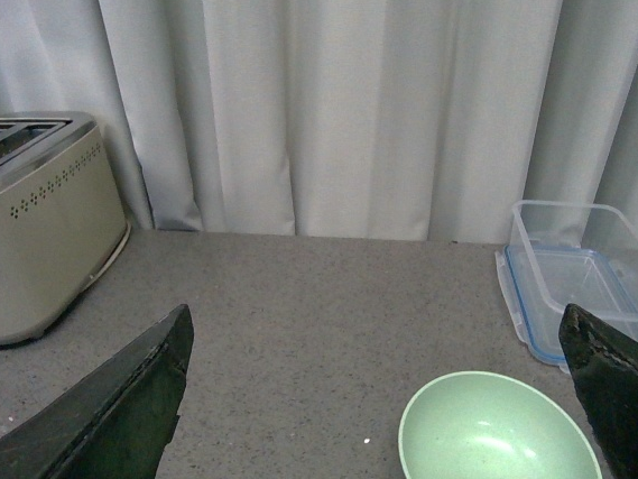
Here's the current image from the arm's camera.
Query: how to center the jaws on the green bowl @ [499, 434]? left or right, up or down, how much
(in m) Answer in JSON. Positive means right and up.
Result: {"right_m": 0.130, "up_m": -0.268}
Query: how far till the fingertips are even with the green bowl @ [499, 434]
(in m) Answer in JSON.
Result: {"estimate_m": 0.150}
